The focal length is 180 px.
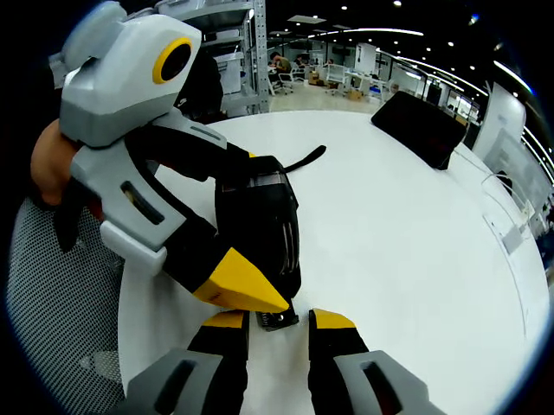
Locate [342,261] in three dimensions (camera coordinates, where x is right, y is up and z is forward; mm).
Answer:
(58, -39, 157)

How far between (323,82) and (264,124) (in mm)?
4438

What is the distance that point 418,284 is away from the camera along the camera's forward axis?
5.29 inches

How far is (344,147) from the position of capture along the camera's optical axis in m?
0.29

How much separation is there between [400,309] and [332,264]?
79 mm

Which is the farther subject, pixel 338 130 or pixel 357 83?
pixel 357 83

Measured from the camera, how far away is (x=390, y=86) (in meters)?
3.32

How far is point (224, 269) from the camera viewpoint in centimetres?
7.6

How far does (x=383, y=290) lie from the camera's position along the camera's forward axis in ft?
0.45

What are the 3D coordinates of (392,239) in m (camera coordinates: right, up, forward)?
(0.122, -0.022, 0.168)

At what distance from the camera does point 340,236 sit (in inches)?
6.86

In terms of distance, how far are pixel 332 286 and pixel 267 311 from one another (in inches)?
2.91

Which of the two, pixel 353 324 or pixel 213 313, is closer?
pixel 353 324

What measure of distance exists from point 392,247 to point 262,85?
0.95 meters

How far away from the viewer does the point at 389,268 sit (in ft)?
0.49

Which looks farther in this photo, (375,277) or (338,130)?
(338,130)

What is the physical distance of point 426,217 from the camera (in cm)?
18.7

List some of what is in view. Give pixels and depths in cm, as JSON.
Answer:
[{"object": "case", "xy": [260, 226], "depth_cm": 9.2}]
